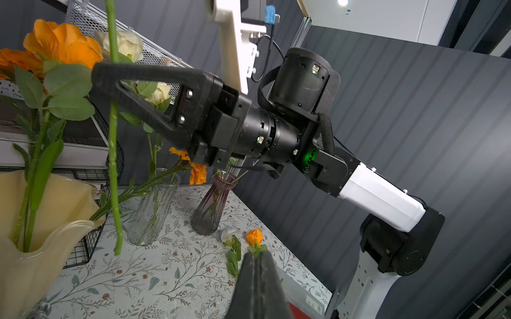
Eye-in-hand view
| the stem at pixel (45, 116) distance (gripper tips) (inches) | 12.9 |
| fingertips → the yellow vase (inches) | 13.5 |
